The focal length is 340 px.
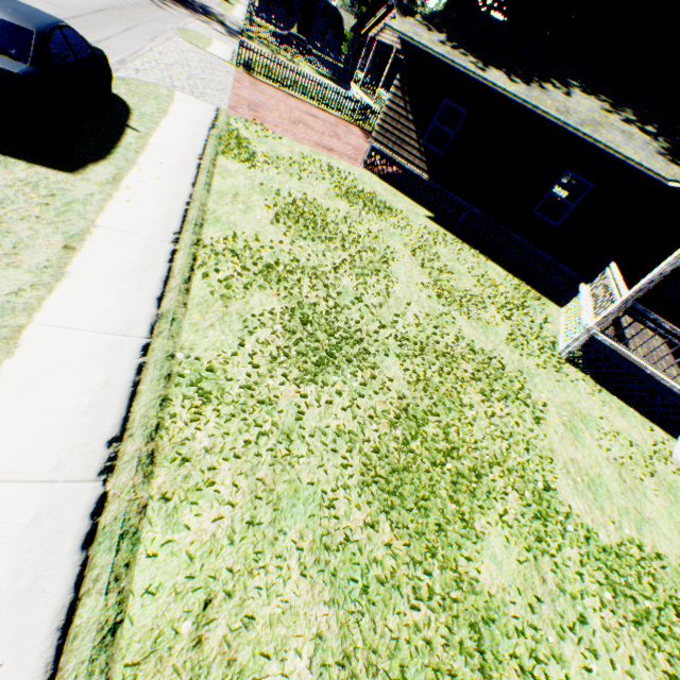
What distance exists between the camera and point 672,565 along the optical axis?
17.5 ft

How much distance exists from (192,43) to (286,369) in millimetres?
22851

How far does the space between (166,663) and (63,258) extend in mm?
4719

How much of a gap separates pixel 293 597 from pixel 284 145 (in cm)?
1362

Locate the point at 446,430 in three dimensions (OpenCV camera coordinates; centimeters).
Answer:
(167, 142, 530)

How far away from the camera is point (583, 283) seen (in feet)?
38.7

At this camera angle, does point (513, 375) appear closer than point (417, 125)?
Yes

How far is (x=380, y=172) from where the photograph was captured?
15711mm

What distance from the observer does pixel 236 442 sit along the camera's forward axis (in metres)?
3.86

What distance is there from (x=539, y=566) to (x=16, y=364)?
6.41 m

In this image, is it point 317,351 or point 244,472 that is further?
point 317,351

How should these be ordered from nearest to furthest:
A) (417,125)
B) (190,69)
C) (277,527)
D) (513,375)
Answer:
(277,527), (513,375), (417,125), (190,69)

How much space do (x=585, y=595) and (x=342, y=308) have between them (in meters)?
5.41

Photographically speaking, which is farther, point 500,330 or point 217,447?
point 500,330

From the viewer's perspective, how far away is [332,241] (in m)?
8.46

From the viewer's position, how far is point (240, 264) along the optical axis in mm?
6293

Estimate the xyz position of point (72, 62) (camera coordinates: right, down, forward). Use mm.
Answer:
(-5330, -5542, 6781)

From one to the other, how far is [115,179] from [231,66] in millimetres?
17545

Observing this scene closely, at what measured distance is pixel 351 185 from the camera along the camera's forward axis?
12.5 metres

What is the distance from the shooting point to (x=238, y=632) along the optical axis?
275 centimetres

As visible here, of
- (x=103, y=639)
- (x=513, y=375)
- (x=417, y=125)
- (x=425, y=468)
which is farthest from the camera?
(x=417, y=125)

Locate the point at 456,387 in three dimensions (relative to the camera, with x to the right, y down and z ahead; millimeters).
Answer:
(2125, 864, 6211)

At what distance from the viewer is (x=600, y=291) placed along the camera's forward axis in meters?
10.1
